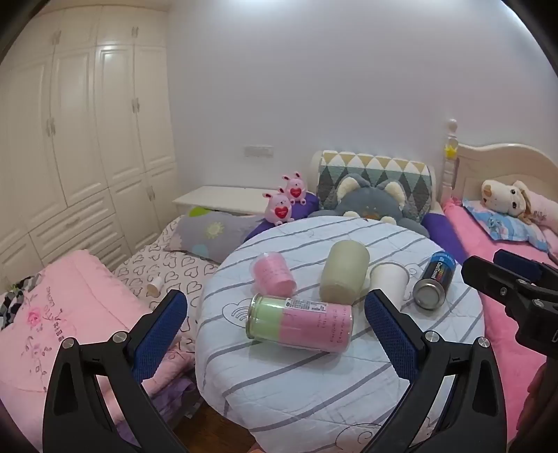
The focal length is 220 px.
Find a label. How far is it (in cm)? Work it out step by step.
Location: (299, 304)
Endpoints: (285, 302), (326, 308)
Apparent size = √((326 - 285)² + (308 - 302)²) = 41 px
True size ≈ 5.3 cm
Depth = focal length × true size / apparent size = 220 × 5.3 / 41 = 28.4 cm
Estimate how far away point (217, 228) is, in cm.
121.5
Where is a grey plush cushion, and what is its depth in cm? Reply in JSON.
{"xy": [210, 235], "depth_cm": 120.4}
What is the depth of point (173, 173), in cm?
193.9
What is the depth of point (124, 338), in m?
0.062
